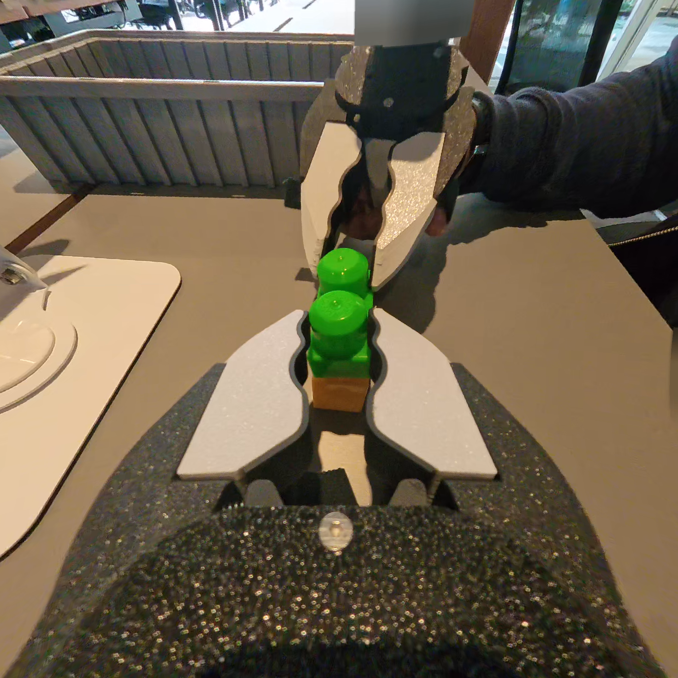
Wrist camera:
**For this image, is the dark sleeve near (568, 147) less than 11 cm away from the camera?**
no

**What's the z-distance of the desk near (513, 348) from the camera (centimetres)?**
approximately 21 cm

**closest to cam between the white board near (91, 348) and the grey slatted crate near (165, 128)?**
the white board

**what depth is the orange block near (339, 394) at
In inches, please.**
approximately 6 in

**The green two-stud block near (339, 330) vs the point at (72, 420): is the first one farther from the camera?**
no

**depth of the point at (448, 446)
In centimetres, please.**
approximately 7 cm

